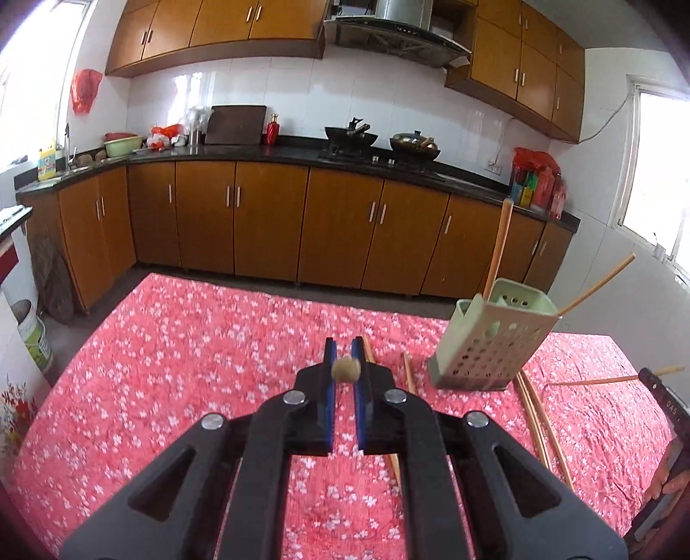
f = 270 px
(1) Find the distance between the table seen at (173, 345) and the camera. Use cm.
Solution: 29.3 cm
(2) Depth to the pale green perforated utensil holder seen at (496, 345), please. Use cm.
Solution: 27.5 cm
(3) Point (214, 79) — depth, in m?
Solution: 1.349 m
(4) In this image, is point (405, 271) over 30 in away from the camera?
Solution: Yes
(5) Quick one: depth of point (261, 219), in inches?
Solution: 53.5 in
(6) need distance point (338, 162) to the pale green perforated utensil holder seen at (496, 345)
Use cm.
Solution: 122.9 cm
